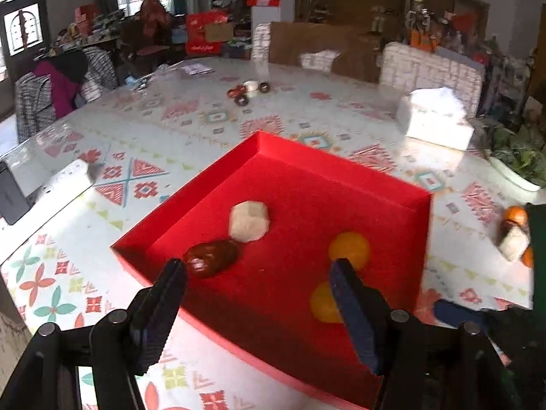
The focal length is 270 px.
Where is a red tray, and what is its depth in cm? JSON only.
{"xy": [355, 174], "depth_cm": 29.3}
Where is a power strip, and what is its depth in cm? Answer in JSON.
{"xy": [33, 213], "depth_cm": 23.8}
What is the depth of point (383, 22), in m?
2.639
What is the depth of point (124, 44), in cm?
270.0
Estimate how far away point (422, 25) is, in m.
1.899
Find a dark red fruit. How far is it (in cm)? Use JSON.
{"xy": [211, 258], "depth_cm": 20.2}
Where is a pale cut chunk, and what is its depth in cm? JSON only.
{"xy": [250, 221], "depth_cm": 22.9}
